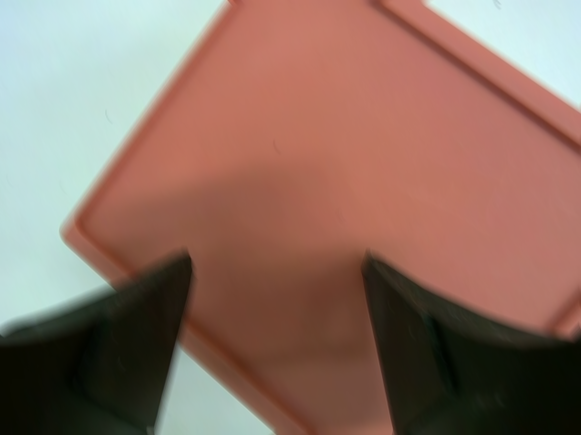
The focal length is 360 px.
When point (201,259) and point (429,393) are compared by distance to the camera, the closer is point (429,393).
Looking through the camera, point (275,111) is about 6.2 in away.
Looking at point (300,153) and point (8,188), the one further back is point (8,188).
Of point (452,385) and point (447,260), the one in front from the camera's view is point (452,385).
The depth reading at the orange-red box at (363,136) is 6.0 in.
